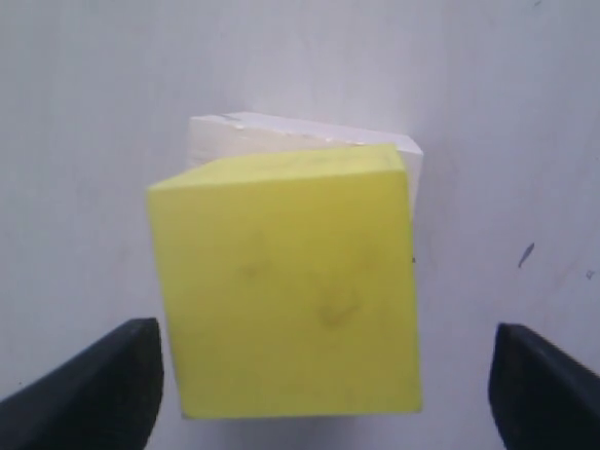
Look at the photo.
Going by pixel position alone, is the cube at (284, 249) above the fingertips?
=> yep
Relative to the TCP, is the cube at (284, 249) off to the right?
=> nope
